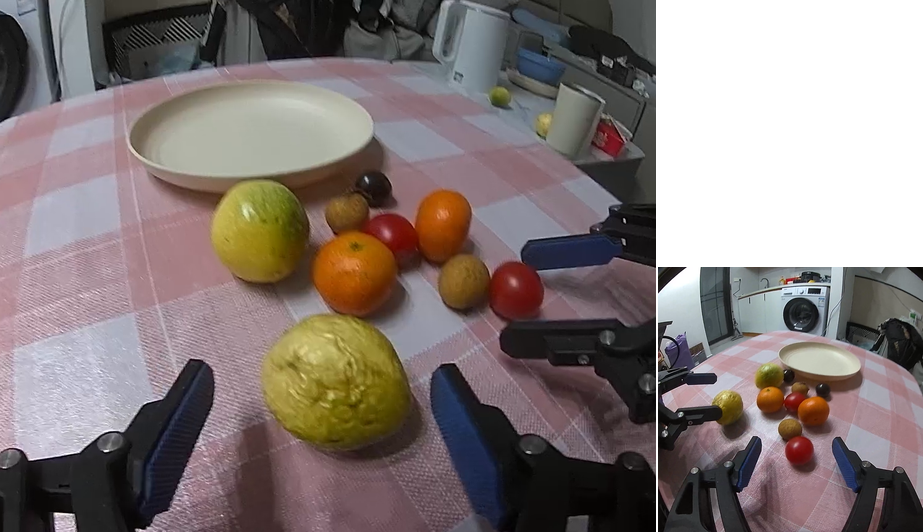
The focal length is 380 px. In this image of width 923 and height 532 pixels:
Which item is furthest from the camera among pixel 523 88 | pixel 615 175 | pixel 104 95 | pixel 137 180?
pixel 523 88

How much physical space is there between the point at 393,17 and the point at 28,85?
1.265 m

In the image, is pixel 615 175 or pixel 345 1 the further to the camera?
pixel 345 1

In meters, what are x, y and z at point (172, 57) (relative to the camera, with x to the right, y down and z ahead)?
(-0.703, -0.949, 1.432)

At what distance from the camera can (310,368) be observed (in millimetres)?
116

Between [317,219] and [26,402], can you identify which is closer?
[26,402]

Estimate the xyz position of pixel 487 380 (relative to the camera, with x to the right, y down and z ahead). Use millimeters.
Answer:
(74, 53, 160)

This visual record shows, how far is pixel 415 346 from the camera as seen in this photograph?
0.172m

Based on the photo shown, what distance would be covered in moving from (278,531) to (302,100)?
347 mm

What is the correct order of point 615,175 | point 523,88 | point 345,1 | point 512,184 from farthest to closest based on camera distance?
point 345,1 > point 523,88 > point 615,175 > point 512,184

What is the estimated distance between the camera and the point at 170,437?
0.077 metres

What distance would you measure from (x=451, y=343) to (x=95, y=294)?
7.26 inches

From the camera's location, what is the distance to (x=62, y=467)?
0.062 m

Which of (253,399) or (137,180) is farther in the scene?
(137,180)

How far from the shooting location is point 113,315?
167mm

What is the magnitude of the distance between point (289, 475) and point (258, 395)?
3.7cm

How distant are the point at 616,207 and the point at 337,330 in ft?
0.636

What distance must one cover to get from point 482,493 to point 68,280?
217 millimetres

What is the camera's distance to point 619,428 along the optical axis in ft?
0.458

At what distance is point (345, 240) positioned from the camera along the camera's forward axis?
0.574 feet

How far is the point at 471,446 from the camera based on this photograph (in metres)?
0.080

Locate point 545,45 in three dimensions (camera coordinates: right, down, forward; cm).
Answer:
(105.2, -106.0, 137.5)

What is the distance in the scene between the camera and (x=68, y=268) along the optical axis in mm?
186
